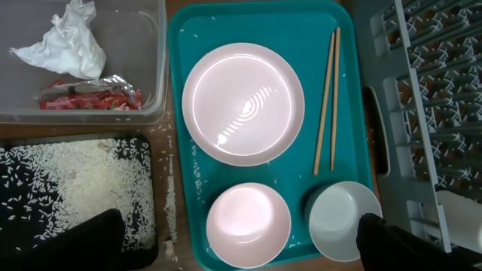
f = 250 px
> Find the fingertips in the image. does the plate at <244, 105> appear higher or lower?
Higher.
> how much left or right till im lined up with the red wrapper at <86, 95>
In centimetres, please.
Left: 20.6cm.
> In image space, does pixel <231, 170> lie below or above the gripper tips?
Above.
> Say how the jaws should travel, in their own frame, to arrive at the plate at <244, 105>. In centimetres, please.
Right: 0.4cm, down: 5.2cm, forward: 29.5cm.
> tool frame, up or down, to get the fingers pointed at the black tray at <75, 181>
Down.
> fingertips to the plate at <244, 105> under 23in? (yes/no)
Yes.
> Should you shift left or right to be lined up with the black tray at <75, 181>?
Left.
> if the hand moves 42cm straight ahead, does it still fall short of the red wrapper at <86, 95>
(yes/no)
No.
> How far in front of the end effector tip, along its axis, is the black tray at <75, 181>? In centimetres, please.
~21.1cm.
